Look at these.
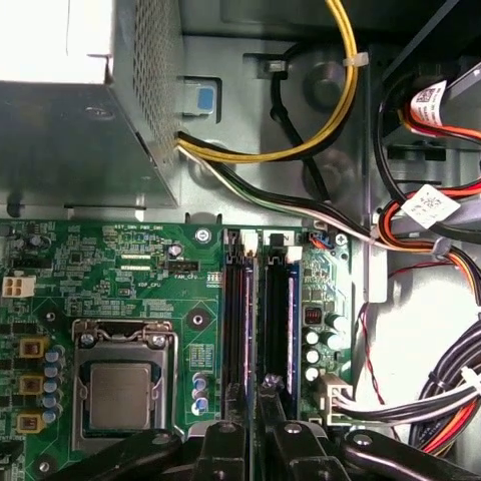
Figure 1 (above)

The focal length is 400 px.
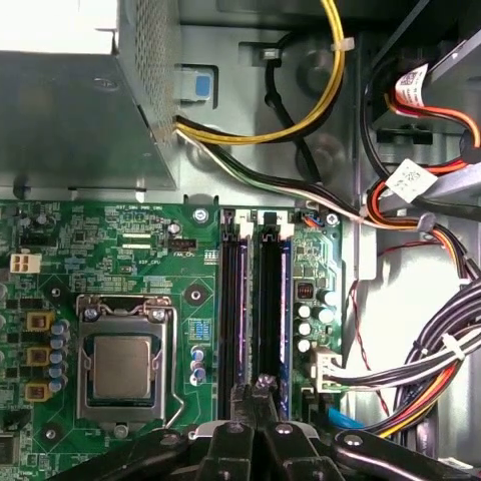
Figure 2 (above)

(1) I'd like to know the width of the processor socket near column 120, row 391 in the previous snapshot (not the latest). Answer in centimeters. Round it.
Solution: About 3 cm.
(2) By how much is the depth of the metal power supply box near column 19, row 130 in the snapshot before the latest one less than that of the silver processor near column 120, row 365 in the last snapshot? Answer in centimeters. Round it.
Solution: 11 cm.
